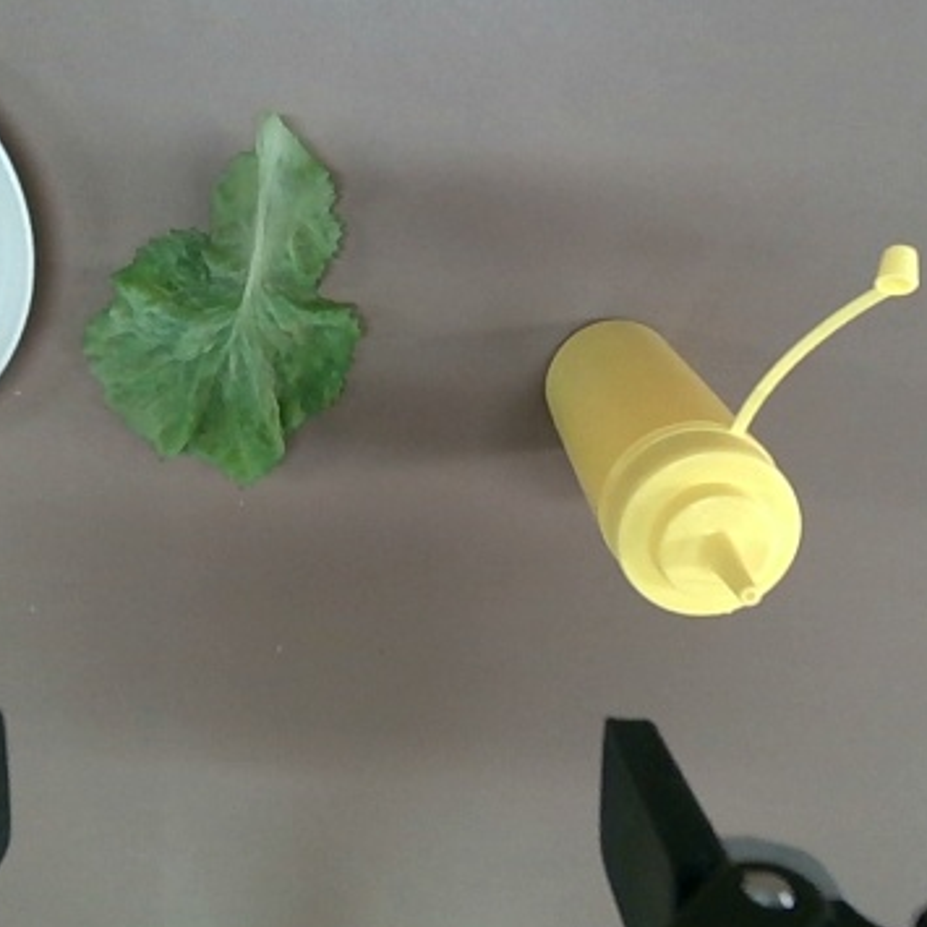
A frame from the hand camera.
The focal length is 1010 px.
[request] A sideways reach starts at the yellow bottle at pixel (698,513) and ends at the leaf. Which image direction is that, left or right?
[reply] left
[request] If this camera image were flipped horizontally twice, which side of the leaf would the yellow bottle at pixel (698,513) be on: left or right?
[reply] right
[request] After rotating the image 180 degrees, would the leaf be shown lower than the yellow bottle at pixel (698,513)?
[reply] yes
